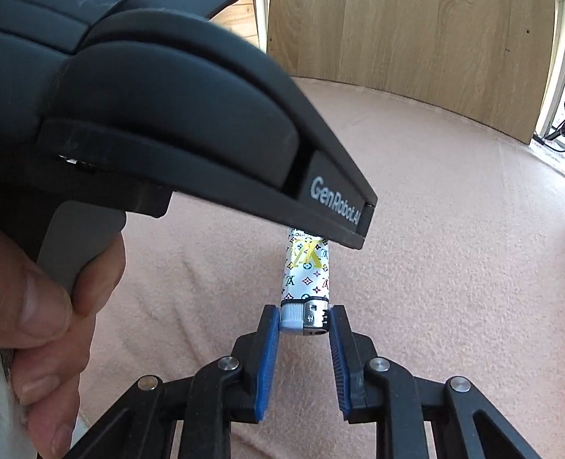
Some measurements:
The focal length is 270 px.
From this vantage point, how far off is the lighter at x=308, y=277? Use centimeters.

12 cm.

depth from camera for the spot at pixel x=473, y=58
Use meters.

0.28 m.

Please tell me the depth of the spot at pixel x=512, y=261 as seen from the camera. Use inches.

6 in.

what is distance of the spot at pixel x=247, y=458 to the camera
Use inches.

4 in.

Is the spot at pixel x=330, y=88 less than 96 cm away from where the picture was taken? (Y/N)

Y.

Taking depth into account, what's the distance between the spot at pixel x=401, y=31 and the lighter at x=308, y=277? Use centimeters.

46 cm.

